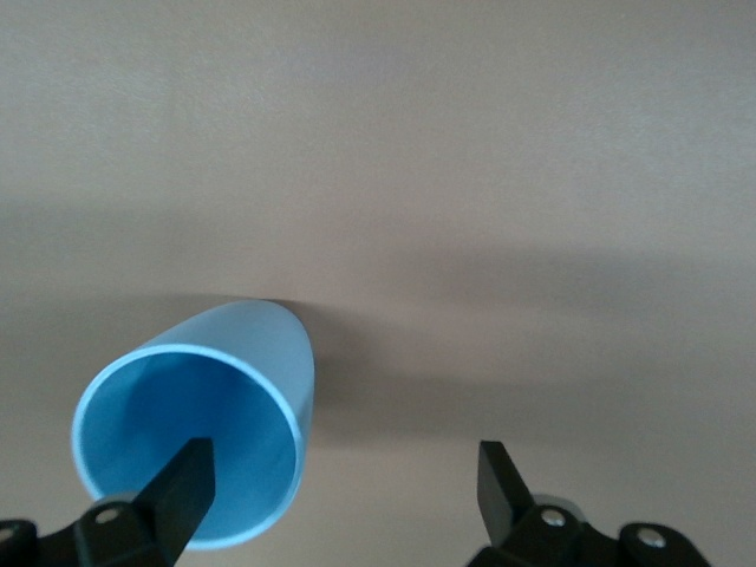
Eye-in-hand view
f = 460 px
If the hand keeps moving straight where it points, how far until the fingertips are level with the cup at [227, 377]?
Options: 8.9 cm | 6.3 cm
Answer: 8.9 cm
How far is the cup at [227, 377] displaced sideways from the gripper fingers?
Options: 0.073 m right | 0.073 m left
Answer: 0.073 m left
